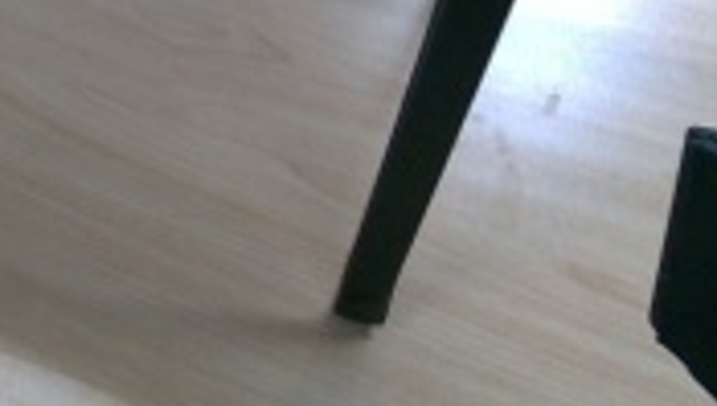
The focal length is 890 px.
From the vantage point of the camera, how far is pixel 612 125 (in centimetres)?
34.6

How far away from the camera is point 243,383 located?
24.8 centimetres

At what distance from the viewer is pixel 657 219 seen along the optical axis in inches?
12.65

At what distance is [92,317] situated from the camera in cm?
24.8

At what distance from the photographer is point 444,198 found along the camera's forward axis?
1.004 feet

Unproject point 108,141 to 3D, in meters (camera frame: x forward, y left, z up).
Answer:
(0.288, 0.083, 0.020)

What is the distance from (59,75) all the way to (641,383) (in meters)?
0.206

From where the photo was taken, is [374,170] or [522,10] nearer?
[374,170]

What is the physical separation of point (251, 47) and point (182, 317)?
12.0 centimetres

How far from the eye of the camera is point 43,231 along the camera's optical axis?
26.0cm

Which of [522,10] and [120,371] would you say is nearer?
[120,371]

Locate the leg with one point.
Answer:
[469,6]

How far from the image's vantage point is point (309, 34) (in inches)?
13.49

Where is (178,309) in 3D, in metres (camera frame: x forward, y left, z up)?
(0.256, 0.052, -0.031)

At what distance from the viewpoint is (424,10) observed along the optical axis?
1.202 feet

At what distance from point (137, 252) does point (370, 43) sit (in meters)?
0.133

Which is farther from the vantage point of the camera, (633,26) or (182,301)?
(633,26)
